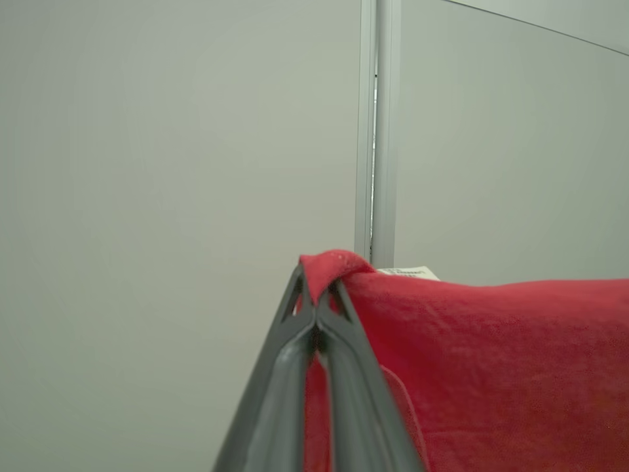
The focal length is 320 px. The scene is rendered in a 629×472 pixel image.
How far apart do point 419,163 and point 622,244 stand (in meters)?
0.561

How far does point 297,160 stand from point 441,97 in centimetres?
30.4

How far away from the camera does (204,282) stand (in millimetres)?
492

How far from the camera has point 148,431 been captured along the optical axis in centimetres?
45.7

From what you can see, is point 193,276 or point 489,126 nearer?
point 193,276

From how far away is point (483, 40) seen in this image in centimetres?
61.7

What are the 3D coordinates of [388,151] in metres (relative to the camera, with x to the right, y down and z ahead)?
(0.135, -0.151, 0.574)

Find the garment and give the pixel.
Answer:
(524, 367)

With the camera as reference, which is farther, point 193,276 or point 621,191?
point 621,191

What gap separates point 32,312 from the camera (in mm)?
430

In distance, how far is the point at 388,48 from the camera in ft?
1.878

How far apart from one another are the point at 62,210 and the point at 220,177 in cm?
22.2

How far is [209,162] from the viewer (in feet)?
1.646

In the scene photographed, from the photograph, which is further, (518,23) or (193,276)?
(518,23)

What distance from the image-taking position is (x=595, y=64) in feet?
2.242

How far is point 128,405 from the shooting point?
17.84 inches

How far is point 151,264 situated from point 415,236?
0.440m

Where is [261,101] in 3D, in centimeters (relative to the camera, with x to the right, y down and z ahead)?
(-8.3, -21.6, 52.5)
